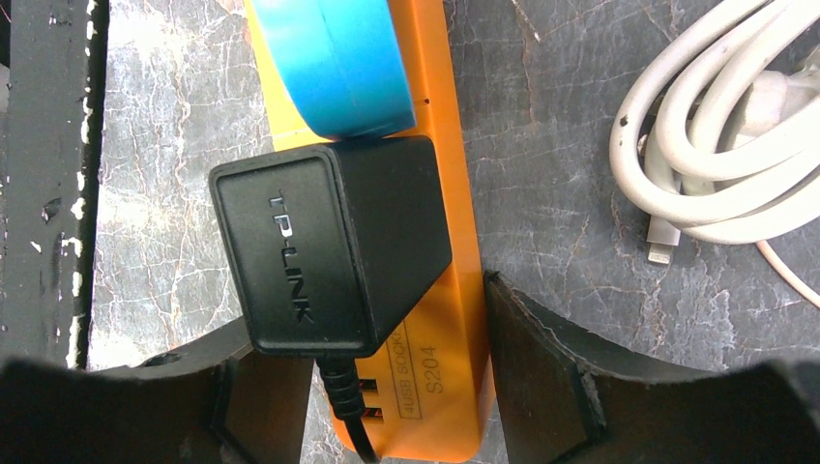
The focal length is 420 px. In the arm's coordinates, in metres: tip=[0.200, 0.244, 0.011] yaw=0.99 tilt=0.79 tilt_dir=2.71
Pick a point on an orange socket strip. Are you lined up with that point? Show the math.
Orange socket strip: pixel (431, 391)
Going straight down, the gripper lands at: (403, 280)
Error right in the image ≈ 0.013 m
Error up in the image ≈ -0.025 m
Image right, in the arm's axes = (cos(yaw), sin(yaw)) = (cos(0.99), sin(0.99)) = (0.549, 0.836)
Image up, in the arm's axes = (-sin(yaw), cos(yaw)) = (-0.836, 0.549)
Move = error right × image right + error up × image up = 0.013 × (0.549, 0.836) + (-0.025) × (-0.836, 0.549) = (0.028, -0.003) m
Target = tip + move = (0.200, 0.244) + (0.028, -0.003) = (0.228, 0.241) m
Distance to move = √(0.028² + (-0.003)²) = 0.028 m
Lined up (within 0.02 m)? 0.028 ≥ 0.02, so no
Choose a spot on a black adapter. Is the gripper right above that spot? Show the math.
Black adapter: pixel (332, 217)
Going straight down, the gripper lands at: (403, 280)
Error right in the image ≈ 0.002 m
Error up in the image ≈ 0.029 m
Image right, in the arm's axes = (cos(yaw), sin(yaw)) = (cos(0.99), sin(0.99)) = (0.549, 0.836)
Image up, in the arm's axes = (-sin(yaw), cos(yaw)) = (-0.836, 0.549)
Move = error right × image right + error up × image up = 0.002 × (0.549, 0.836) + 0.029 × (-0.836, 0.549) = (-0.023, 0.018) m
Target = tip + move = (0.200, 0.244) + (-0.023, 0.018) = (0.177, 0.262) m
Distance to move = √((-0.023)² + 0.018²) = 0.029 m
Lined up (within 0.02 m)? 0.029 ≥ 0.02, so no
